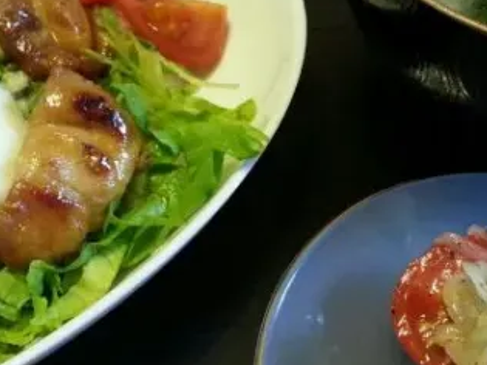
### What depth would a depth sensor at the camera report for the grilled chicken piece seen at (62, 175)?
The depth is 14.7 inches.

